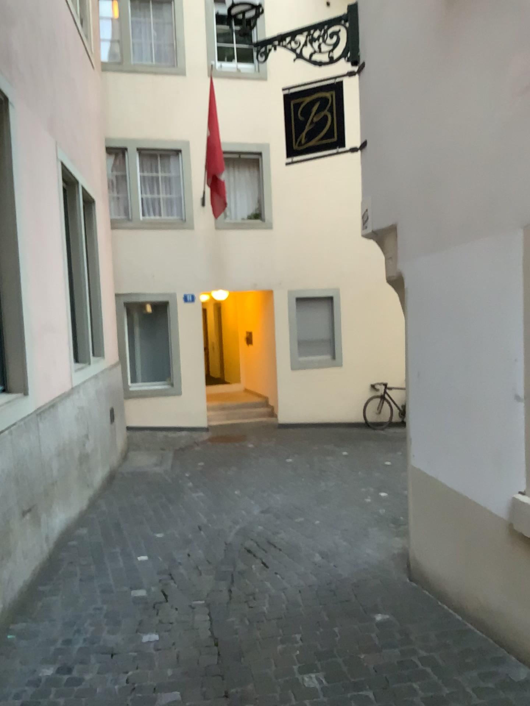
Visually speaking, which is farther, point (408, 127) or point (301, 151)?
point (301, 151)

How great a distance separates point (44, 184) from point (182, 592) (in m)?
3.39

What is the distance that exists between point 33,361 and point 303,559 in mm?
2389

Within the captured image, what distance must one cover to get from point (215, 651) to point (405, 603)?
1.10 meters

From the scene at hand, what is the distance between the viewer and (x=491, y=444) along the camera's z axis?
2789 mm

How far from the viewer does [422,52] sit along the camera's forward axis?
131 inches

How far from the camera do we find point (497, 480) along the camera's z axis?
277 centimetres

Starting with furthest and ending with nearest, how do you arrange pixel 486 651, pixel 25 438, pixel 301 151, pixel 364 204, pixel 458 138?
pixel 301 151, pixel 364 204, pixel 25 438, pixel 458 138, pixel 486 651

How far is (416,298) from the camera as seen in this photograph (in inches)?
140

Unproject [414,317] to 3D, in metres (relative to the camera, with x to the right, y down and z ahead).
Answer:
(0.91, -0.17, 3.58)

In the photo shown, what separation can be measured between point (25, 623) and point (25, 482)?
887 millimetres

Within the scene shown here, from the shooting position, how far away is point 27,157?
4.25 meters

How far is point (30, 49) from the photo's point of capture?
14.6ft

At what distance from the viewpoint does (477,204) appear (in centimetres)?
282

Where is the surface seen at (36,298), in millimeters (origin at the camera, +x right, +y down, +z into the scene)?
(-1700, -354, 4402)

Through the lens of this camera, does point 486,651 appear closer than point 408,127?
Yes

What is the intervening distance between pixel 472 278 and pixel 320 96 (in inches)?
91.1

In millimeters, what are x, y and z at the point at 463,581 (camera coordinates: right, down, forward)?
(1044, 1237, 3082)

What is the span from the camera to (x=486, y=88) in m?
2.70

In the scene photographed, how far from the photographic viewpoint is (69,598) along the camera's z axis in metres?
3.62

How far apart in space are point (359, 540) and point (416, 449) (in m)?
1.37

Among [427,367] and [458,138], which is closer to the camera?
[458,138]

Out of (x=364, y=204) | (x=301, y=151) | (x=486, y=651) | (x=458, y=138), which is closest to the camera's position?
(x=486, y=651)
